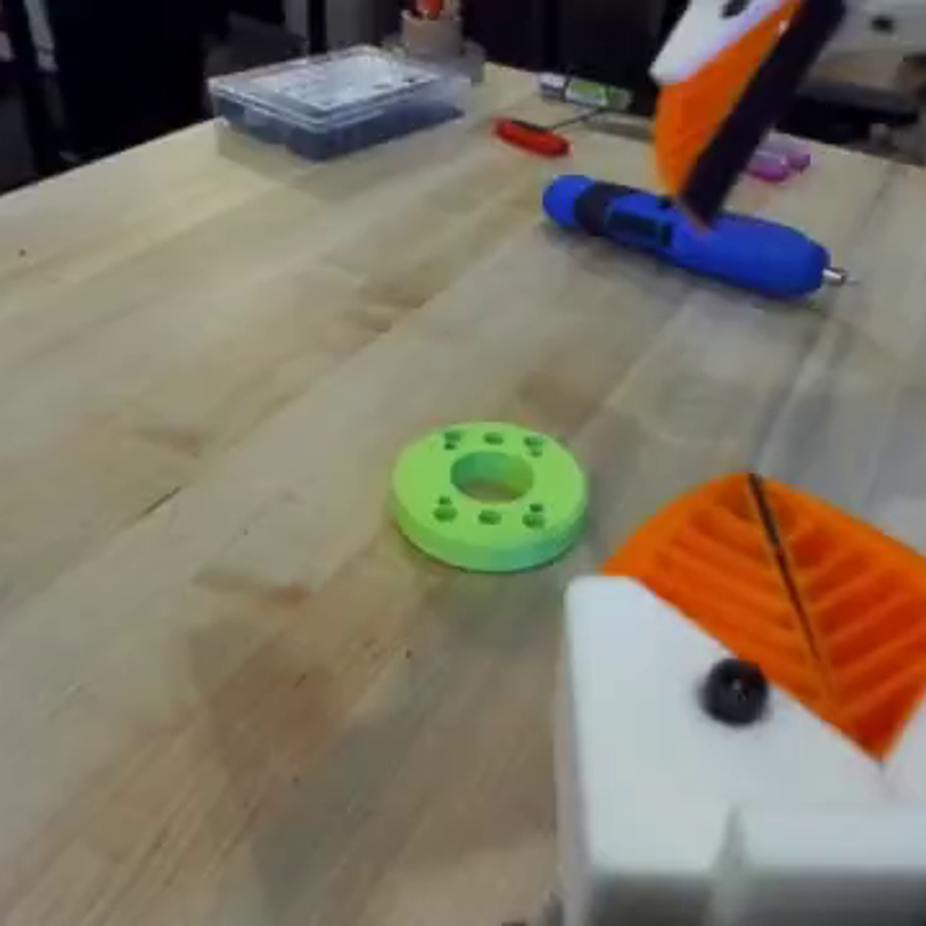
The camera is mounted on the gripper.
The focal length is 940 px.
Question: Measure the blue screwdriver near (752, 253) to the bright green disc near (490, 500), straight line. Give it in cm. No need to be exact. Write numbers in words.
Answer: Thirty centimetres

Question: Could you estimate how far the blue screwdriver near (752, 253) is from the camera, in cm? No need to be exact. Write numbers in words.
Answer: Sixty-two centimetres

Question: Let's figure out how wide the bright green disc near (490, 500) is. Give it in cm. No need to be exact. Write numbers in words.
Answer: Nine centimetres

